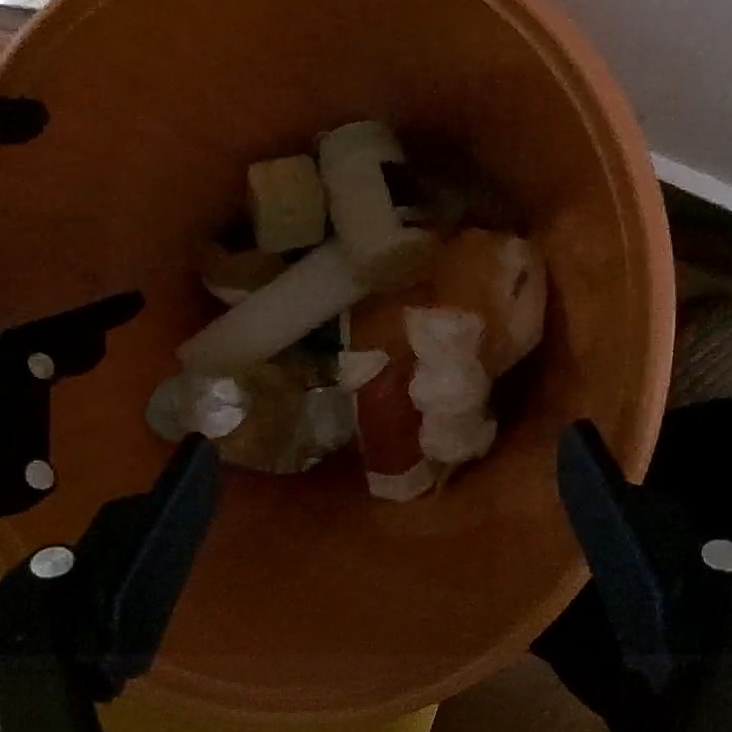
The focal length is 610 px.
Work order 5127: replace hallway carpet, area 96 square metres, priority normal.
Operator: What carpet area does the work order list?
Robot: The work order lists 96 square metres.
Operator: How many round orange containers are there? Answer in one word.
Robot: One
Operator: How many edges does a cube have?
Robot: A cube has twelve edges.
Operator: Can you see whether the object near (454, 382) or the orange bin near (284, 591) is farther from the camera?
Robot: object near (454, 382)
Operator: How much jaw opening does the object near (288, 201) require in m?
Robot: 0.038
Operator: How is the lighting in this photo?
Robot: The photo is dim, and the details are hard to make out.
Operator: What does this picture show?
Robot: A view down into a round container holding a jumble of assorted objects, with dark gripper fingers reaching in from the edges.
